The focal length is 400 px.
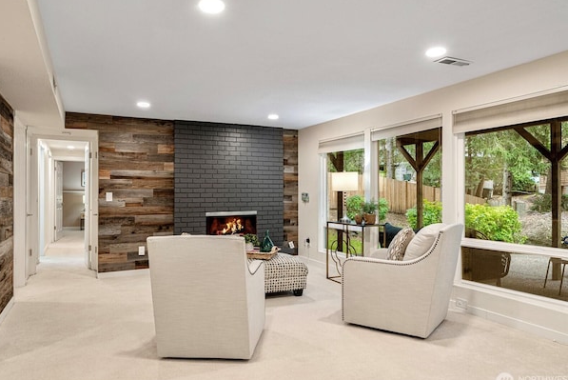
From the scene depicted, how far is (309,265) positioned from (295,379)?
4.10m

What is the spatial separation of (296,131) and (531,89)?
4.10 meters

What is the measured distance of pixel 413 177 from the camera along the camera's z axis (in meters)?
4.94

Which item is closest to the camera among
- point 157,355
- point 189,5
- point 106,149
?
point 189,5

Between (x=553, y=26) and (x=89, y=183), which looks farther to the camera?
(x=89, y=183)

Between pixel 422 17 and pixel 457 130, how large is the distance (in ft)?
6.20

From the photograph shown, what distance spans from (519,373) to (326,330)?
55.3 inches

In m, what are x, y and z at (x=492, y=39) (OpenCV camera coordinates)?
(1.52, -1.10, 2.97)

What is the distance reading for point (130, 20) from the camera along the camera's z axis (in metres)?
2.62

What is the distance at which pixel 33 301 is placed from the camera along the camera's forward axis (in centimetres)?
436

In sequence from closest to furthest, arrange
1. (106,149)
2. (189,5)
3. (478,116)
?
1. (189,5)
2. (478,116)
3. (106,149)

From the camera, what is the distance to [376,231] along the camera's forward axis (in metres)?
5.45

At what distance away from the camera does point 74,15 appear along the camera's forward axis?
8.32 feet

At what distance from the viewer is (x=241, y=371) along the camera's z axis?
2.60 meters

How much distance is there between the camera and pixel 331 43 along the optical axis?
9.97 ft

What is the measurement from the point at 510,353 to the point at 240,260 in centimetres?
211

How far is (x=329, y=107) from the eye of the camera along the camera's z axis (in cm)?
524

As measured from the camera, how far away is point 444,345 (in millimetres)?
3109

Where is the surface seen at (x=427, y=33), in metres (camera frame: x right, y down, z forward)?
(1.01, -1.10, 2.86)

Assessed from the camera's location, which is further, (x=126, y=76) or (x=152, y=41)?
(x=126, y=76)

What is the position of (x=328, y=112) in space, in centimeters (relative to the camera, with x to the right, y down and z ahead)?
(62, -107, 562)

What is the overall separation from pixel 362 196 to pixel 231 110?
2203mm

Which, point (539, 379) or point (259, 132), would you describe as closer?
point (539, 379)
